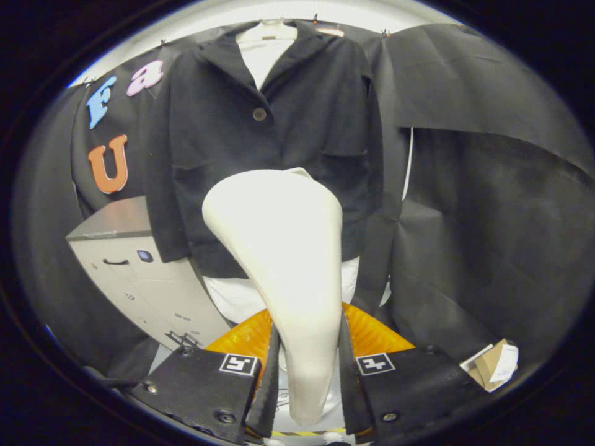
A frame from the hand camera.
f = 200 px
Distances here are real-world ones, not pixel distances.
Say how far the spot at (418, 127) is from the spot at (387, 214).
0.450 meters.
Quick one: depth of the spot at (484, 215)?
0.486 meters.
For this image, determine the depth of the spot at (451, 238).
0.648 meters.
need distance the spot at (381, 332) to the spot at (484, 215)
0.732 meters.
